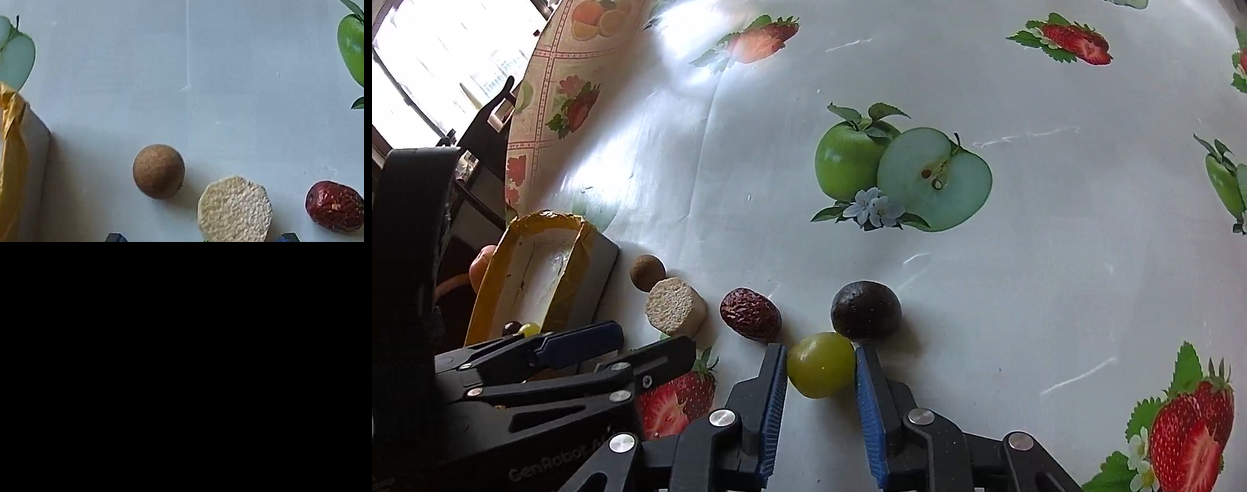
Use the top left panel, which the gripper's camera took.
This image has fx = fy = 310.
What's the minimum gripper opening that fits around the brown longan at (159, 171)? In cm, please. 2.0
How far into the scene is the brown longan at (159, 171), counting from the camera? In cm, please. 11.5
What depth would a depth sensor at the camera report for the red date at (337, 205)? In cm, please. 11.9
